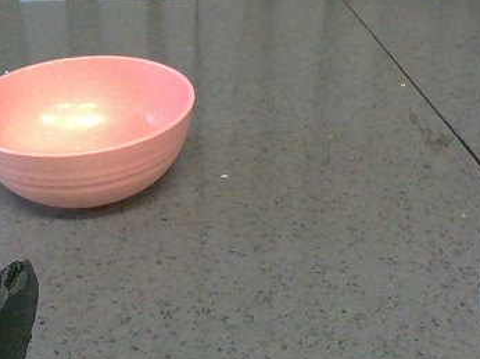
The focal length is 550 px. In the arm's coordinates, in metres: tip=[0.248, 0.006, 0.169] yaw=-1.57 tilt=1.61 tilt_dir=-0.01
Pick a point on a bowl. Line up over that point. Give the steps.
Bowl: pixel (79, 129)
Going straight down, the gripper lands: below the picture
Offset right in the picture: about -0.094 m
Offset up in the picture: about 0.266 m
Picture right, in the arm's axes = (cos(yaw), sin(yaw)) = (cos(-1.57), sin(-1.57)) = (0.001, -1.000)
Picture up, in the arm's axes = (-sin(yaw), cos(yaw)) = (1.000, 0.001)
Move = offset right * picture right + offset up * picture up = -0.094 * (0.001, -1.000) + 0.266 * (1.000, 0.001) = (0.266, 0.094) m
Goal = tip + move = (0.248, 0.006) + (0.266, 0.094) = (0.514, 0.100) m
Length of the move = sqrt(0.266^2 + 0.094^2) = 0.282 m
Lined up before moving (within 0.02 m)? 0.282 >= 0.02, so no
